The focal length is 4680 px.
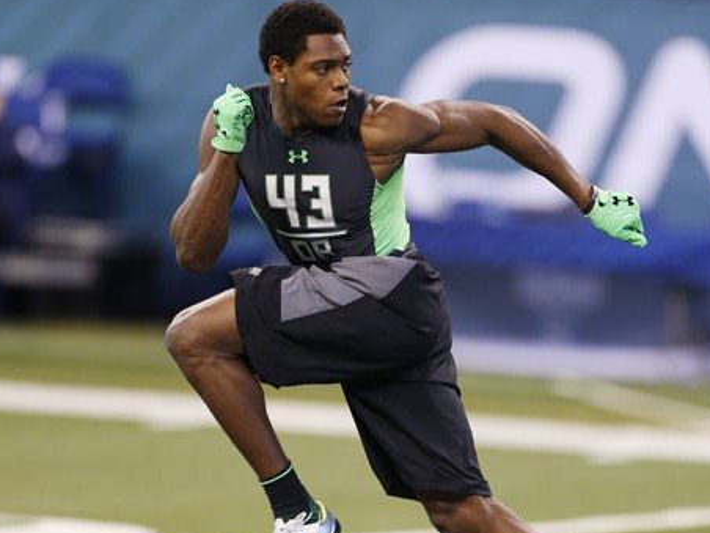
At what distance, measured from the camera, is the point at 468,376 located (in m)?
35.6

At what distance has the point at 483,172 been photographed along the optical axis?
3959cm

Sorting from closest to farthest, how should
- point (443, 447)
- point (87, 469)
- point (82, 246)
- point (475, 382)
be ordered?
point (443, 447)
point (87, 469)
point (475, 382)
point (82, 246)

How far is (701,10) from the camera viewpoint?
127 ft

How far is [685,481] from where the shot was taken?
2514 cm

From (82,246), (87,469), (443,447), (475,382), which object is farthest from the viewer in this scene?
(82,246)

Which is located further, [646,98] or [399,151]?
[646,98]

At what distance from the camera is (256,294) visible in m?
14.9

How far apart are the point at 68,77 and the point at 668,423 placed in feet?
43.3

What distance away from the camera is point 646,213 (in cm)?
3707

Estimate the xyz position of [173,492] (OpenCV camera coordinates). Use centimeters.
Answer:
(-90, 112, 2309)

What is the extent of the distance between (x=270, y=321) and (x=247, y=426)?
405mm

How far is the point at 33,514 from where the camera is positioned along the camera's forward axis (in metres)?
21.1

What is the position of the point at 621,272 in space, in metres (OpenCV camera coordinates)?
(2.13, 0.05, 37.39)

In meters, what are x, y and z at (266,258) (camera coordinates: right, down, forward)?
(-0.75, -0.07, 39.67)

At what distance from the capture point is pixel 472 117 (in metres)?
15.0

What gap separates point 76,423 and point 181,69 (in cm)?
1398

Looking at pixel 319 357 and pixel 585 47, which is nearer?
pixel 319 357

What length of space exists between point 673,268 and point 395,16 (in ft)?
17.2

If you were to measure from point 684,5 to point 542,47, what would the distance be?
1410mm

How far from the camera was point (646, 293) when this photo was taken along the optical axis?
123 feet

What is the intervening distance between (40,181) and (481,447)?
16674mm

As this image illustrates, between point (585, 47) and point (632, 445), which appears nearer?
point (632, 445)
